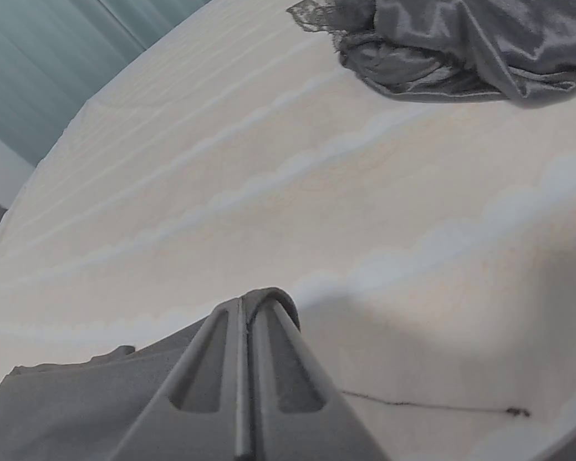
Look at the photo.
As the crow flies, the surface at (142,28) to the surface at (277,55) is 55 inches.
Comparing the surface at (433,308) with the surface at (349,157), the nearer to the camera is the surface at (433,308).
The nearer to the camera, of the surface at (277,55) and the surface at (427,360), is the surface at (427,360).
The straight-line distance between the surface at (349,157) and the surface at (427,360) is 4 inches.
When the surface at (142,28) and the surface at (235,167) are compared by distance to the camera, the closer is the surface at (235,167).
